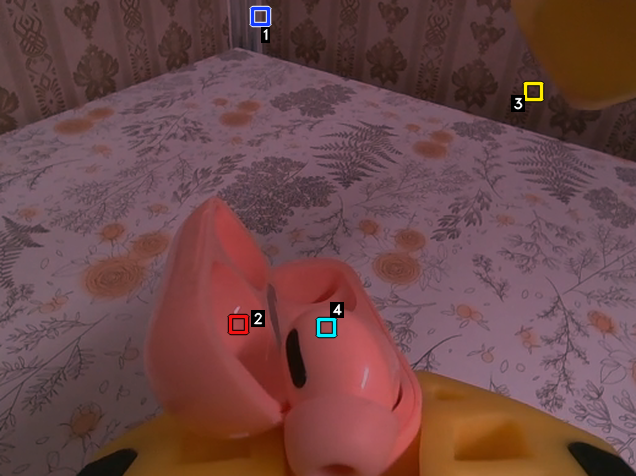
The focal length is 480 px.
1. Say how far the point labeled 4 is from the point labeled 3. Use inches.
26.5 inches
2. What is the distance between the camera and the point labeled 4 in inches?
2.9 inches
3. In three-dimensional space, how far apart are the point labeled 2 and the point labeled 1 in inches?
32.3 inches
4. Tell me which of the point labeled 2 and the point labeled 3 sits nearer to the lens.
the point labeled 2
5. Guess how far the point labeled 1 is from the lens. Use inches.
31.2 inches
